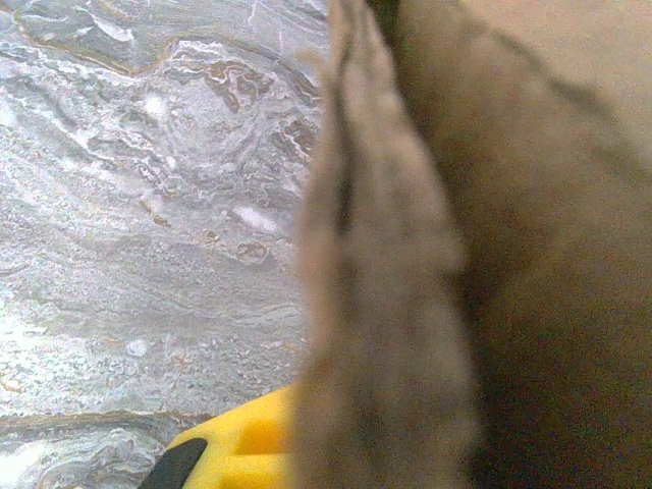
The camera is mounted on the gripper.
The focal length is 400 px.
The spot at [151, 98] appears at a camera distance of 11.5 inches.
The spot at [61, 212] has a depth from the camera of 9.7 inches.
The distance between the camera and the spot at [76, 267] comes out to 9.5 inches.
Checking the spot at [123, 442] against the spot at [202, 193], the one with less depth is the spot at [123, 442].
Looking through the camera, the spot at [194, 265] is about 10.5 inches away.
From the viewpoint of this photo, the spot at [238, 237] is 11.1 inches away.
